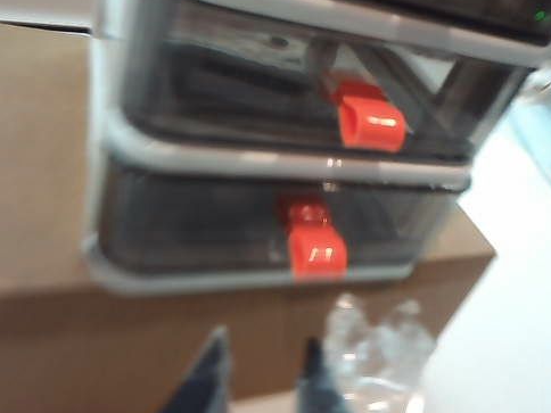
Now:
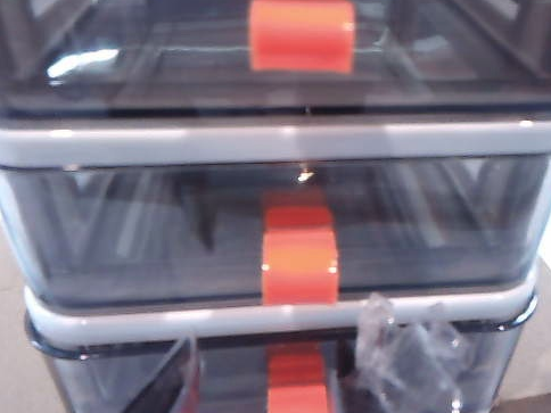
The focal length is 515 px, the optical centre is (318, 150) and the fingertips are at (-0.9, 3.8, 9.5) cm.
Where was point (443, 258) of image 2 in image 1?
[409, 138]
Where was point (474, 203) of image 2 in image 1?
[436, 103]
